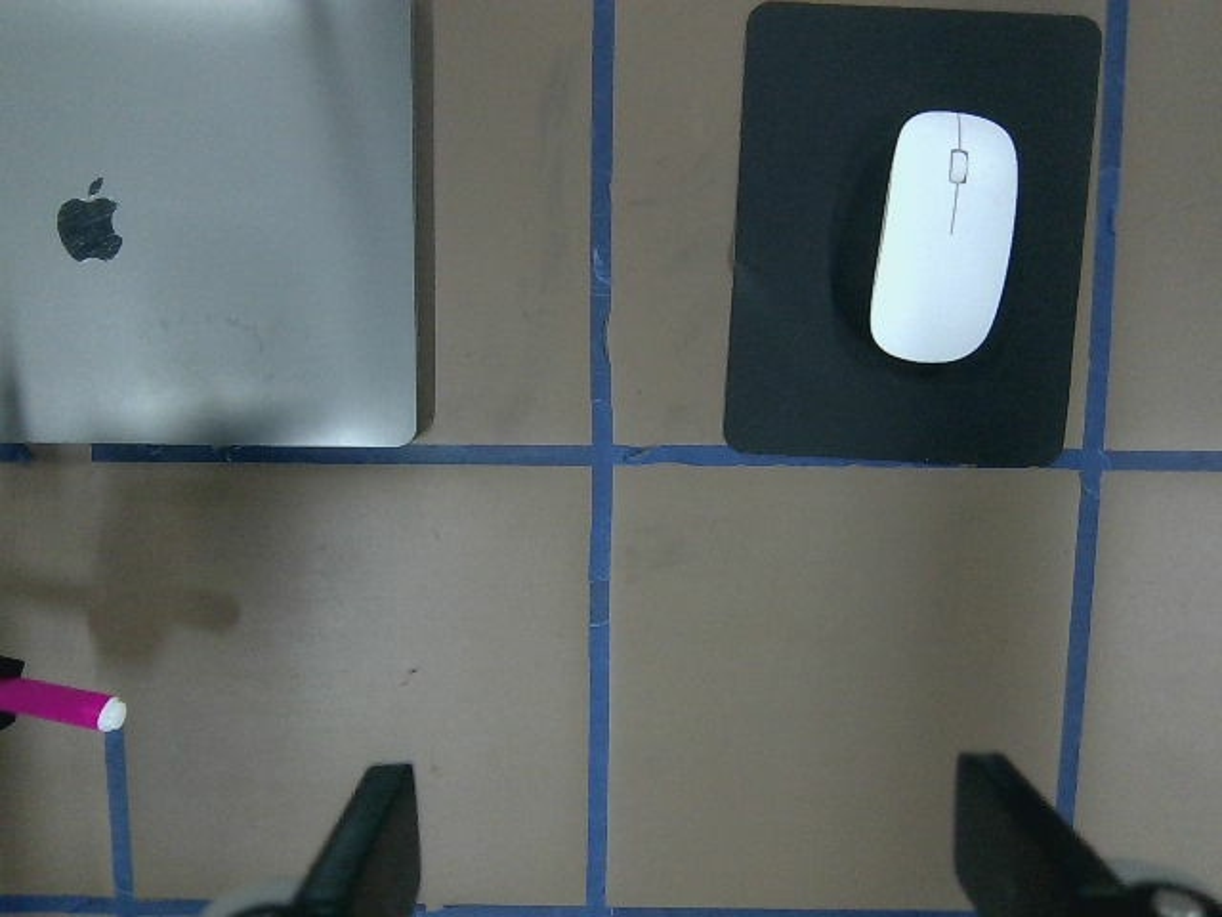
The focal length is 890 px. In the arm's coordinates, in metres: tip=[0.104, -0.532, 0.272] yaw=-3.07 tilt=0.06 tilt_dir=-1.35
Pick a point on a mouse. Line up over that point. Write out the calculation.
Mouse: at (951, 190)
Going straight down, the gripper lands at: (647, 549)
Offset right in the picture ≈ 0.138 m
Offset up in the picture ≈ 0.163 m
Picture right, in the arm's axes = (cos(yaw), sin(yaw)) = (cos(-3.07), sin(-3.07)) = (-0.997, -0.072)
Picture up, in the arm's axes = (-sin(yaw), cos(yaw)) = (0.072, -0.997)
Move = offset right · picture right + offset up · picture up = 0.138 · (-0.997, -0.072) + 0.163 · (0.072, -0.997) = (-0.126, -0.172) m
Goal = tip + move = (0.104, -0.532) + (-0.126, -0.172) = (-0.022, -0.704) m
Distance to move = √((-0.126)² + (-0.172)²) = 0.213 m
Lined up before the move (within 0.02 m)? 0.213 ≥ 0.02, so no
